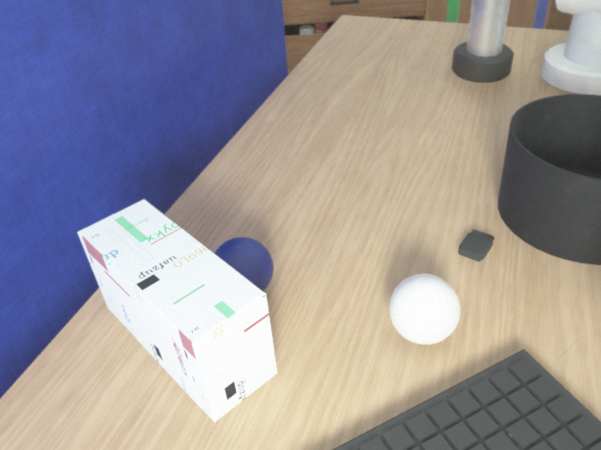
What's the depth of the box at pixel (183, 305) in this frame? I need it in m.
0.388 m.
Looking at this photo, what's the depth of the point at (415, 155)? I need it in m.
0.690 m.
Which is farther out, the point at (481, 320) or the point at (159, 11)?
The point at (159, 11).
